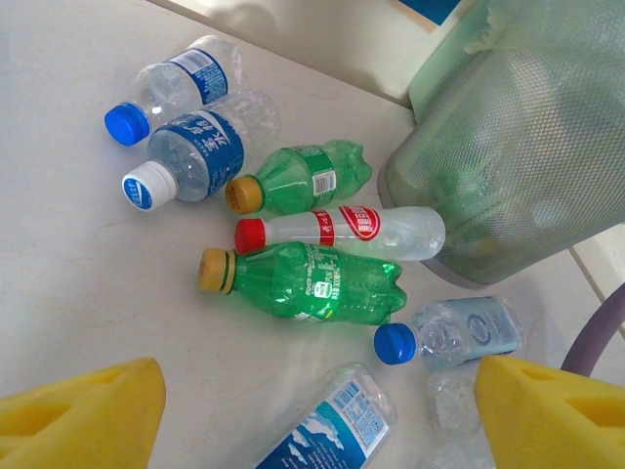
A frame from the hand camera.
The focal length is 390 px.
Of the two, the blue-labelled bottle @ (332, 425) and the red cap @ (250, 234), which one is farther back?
The red cap
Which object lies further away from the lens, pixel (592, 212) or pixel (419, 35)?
Pixel (419, 35)
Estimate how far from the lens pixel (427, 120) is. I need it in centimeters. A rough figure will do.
Roughly 42 cm
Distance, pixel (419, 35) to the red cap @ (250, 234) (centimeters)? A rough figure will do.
Roughly 47 cm
